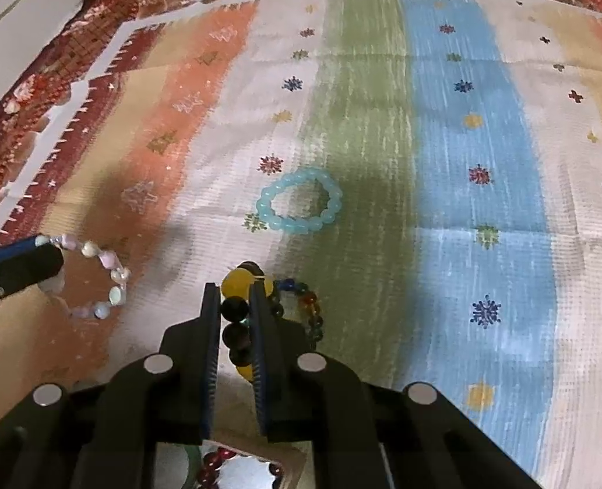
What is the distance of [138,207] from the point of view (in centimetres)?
32.9

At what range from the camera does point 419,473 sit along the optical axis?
0.06 m

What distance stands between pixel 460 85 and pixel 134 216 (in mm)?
365

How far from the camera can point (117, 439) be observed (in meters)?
0.05

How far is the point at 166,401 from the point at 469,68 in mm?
414

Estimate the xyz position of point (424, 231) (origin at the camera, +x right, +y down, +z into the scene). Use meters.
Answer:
(0.096, -0.009, 0.267)

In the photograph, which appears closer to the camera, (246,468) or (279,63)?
(246,468)

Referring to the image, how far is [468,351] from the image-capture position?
8.65 inches

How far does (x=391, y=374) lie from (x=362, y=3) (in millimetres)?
470

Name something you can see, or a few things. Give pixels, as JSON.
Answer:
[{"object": "pastel bracelet", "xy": [102, 281]}]

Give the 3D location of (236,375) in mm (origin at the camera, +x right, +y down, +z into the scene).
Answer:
(-42, 94, 240)

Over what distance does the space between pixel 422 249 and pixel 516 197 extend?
100 millimetres

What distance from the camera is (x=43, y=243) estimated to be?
0.472 feet

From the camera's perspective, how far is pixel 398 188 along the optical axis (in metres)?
0.29

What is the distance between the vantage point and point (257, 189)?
315mm

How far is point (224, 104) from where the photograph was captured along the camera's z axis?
1.231ft

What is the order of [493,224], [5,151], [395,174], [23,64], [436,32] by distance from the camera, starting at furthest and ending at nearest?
[23,64] → [5,151] → [436,32] → [395,174] → [493,224]
